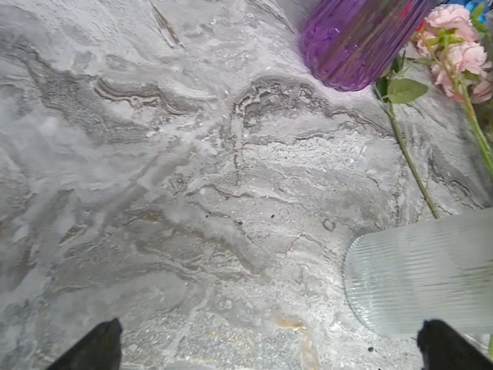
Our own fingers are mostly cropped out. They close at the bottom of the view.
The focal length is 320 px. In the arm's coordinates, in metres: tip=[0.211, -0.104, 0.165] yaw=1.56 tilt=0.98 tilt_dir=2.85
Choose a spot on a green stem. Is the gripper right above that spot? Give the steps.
Green stem: pixel (389, 109)
Spot straight below the gripper: (184, 339)
Gap right in the image ≈ 0.225 m
Gap up in the image ≈ 0.239 m
Image right, in the arm's axes = (cos(yaw), sin(yaw)) = (cos(1.56), sin(1.56)) = (0.011, 1.000)
Image up, in the arm's axes = (-sin(yaw), cos(yaw)) = (-1.000, 0.011)
Move = gap right × image right + gap up × image up = 0.225 × (0.011, 1.000) + 0.239 × (-1.000, 0.011) = (-0.237, 0.228) m
New position = tip + move = (0.211, -0.104) + (-0.237, 0.228) = (-0.026, 0.124) m
Distance to move = √((-0.237)² + 0.228²) = 0.329 m
Lined up (within 0.02 m)? 0.329 ≥ 0.02, so no
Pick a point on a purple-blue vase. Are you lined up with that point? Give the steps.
Purple-blue vase: pixel (363, 21)
Spot straight below the gripper: (184, 339)
Gap right in the image ≈ 0.124 m
Gap up in the image ≈ 0.252 m
Image right, in the arm's axes = (cos(yaw), sin(yaw)) = (cos(1.56), sin(1.56)) = (0.011, 1.000)
Image up, in the arm's axes = (-sin(yaw), cos(yaw)) = (-1.000, 0.011)
Move = gap right × image right + gap up × image up = 0.124 × (0.011, 1.000) + 0.252 × (-1.000, 0.011) = (-0.251, 0.127) m
New position = tip + move = (0.211, -0.104) + (-0.251, 0.127) = (-0.040, 0.023) m
Distance to move = √((-0.251)² + 0.127²) = 0.281 m
Lined up (within 0.02 m)? 0.281 ≥ 0.02, so no
